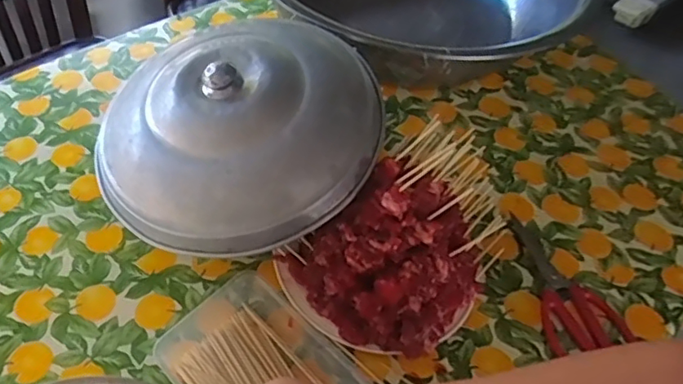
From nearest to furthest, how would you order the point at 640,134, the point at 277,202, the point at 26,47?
the point at 277,202 → the point at 640,134 → the point at 26,47

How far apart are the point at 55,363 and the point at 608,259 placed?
2.377 ft

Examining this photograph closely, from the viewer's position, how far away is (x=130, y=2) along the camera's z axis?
156.6cm

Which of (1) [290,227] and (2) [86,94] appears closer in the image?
(1) [290,227]

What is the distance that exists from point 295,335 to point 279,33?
0.38 meters

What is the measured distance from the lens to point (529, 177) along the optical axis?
0.94m

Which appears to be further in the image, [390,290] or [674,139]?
[674,139]

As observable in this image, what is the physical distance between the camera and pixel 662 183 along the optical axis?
3.225 feet

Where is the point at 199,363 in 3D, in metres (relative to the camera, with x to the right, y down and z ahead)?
(-0.162, 0.192, 0.654)

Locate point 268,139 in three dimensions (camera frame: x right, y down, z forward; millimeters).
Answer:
(-82, -58, 634)

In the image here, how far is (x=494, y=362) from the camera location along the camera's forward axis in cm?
74.6

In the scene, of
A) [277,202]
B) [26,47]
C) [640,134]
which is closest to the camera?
[277,202]

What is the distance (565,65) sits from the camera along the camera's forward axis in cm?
112.9

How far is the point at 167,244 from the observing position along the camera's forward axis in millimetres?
644

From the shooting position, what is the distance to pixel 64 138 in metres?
0.82

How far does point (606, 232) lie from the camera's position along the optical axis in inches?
35.43

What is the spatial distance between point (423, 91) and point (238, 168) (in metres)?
0.47

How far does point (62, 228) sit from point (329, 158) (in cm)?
37.6

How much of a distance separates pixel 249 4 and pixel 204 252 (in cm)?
62.7

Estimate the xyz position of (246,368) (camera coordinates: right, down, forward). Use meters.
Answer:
(-0.110, 0.196, 0.659)

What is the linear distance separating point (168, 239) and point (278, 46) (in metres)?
0.27

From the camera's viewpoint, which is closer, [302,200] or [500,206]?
[302,200]

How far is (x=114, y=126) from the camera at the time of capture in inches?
27.45
